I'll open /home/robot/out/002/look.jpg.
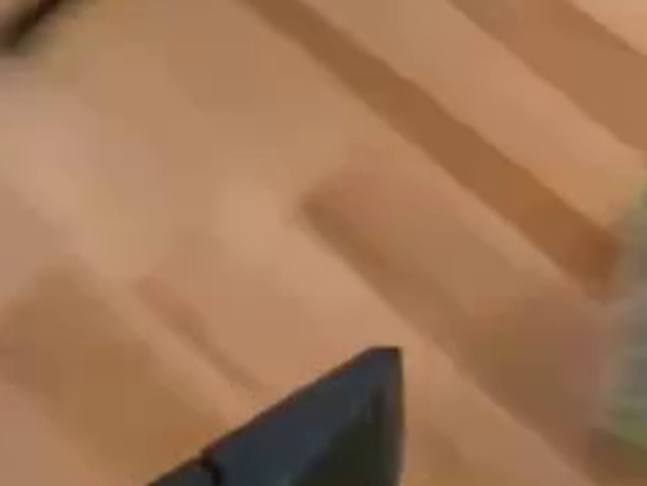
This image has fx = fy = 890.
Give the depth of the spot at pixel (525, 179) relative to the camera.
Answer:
278 millimeters
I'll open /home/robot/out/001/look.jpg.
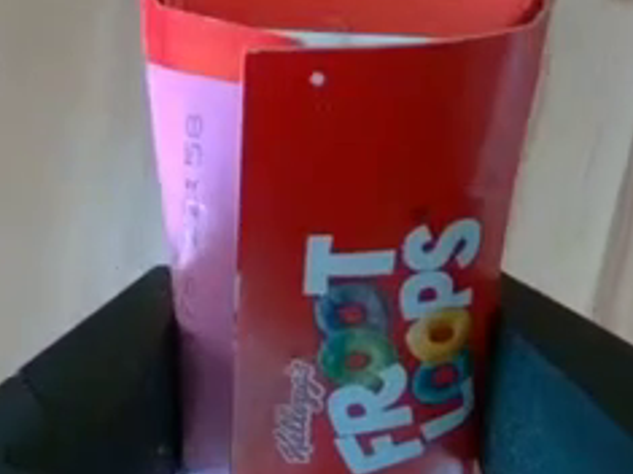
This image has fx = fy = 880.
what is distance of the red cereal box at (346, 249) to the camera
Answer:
84 millimeters
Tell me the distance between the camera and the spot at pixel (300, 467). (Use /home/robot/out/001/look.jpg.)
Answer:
94 millimeters
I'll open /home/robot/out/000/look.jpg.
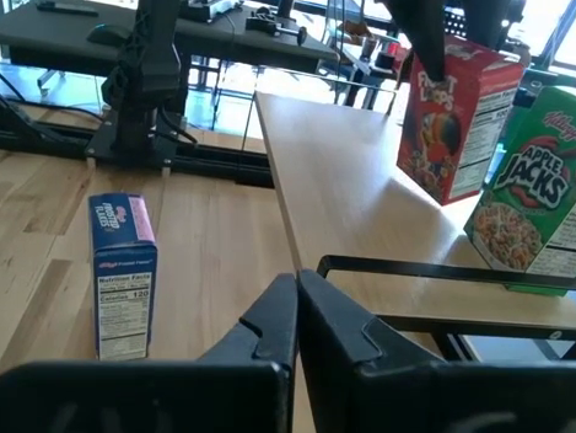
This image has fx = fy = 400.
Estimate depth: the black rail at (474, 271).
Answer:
229 millimeters
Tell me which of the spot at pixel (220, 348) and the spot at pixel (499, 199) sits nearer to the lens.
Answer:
the spot at pixel (220, 348)
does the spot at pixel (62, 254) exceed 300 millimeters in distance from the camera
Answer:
yes
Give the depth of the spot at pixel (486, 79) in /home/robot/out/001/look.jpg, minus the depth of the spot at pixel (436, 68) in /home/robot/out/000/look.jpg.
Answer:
-232 millimeters
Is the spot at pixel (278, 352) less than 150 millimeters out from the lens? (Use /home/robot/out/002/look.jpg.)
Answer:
no
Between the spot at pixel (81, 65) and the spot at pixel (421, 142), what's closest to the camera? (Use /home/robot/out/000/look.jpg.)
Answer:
the spot at pixel (421, 142)
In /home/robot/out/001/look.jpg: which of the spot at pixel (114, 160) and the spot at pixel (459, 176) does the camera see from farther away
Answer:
the spot at pixel (114, 160)
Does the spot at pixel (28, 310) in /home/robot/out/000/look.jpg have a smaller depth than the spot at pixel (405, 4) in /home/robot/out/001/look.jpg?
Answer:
no
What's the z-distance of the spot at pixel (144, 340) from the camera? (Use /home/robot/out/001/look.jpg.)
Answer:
82 millimeters
